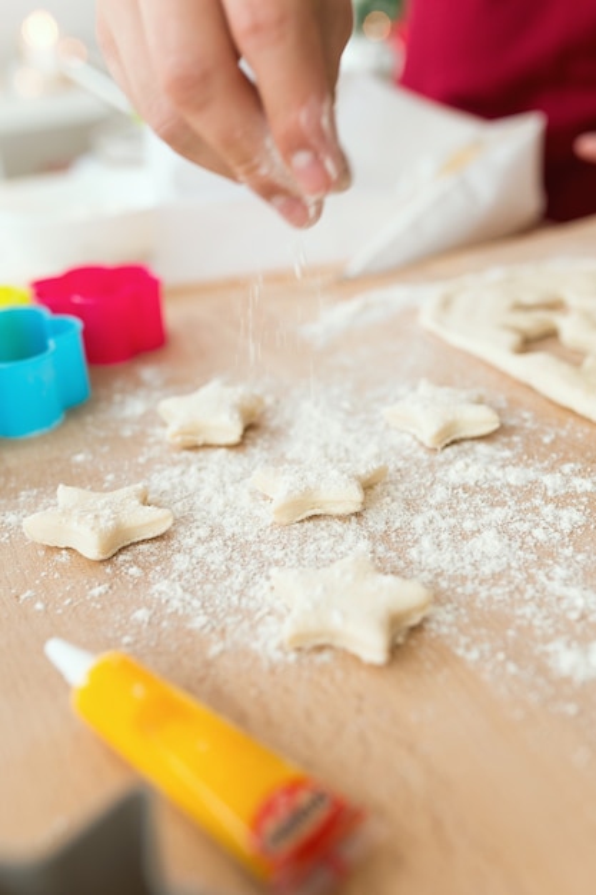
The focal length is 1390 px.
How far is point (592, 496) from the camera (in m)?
0.551
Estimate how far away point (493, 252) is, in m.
0.837
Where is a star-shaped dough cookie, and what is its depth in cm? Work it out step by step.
Pixel: (349, 608)
Edges: (275, 592), (425, 614)
Span in pixels = sqrt((425 - 275)^2 + (614 - 592)^2) = 152 px
Real span: about 5.2 cm
Distance from the camera = focal length * real span / span in pixels = 1390 * 5.2 / 152 = 47.6 cm
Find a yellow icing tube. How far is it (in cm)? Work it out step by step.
Pixel: (217, 772)
Edges: (46, 644), (346, 872)
Span in pixels = sqrt((346 - 46)^2 + (872 - 644)^2) = 377 px
Real span: about 10.9 cm
Distance from the camera = focal length * real span / span in pixels = 1390 * 10.9 / 377 = 40.2 cm
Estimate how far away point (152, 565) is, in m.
0.524
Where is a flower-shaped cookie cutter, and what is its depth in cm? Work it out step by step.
Pixel: (109, 308)
Edges: (36, 280), (165, 333)
Span in pixels = sqrt((165 - 36)^2 + (333 - 280)^2) = 139 px
Real span: about 7.0 cm
Distance from the camera = focal length * real span / span in pixels = 1390 * 7.0 / 139 = 70.0 cm
